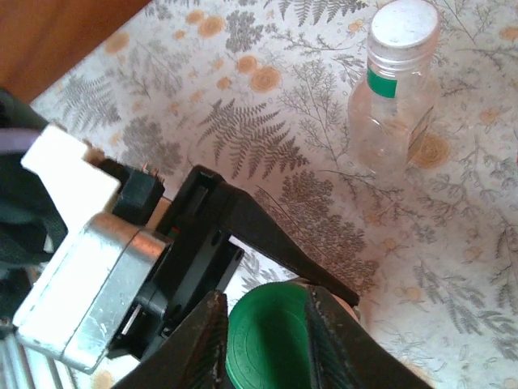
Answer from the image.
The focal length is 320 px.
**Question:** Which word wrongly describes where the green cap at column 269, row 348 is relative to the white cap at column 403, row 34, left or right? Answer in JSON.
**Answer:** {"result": "right"}

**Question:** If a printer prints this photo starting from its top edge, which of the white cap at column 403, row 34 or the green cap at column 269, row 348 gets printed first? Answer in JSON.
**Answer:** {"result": "the white cap"}

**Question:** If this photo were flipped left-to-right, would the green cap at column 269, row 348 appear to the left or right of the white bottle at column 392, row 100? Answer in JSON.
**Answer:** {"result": "right"}

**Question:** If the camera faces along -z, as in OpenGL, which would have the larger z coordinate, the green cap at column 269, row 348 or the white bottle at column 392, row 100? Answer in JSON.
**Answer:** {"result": "the green cap"}

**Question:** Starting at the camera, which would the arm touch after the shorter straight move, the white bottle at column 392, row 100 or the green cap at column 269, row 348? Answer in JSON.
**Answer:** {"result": "the green cap"}

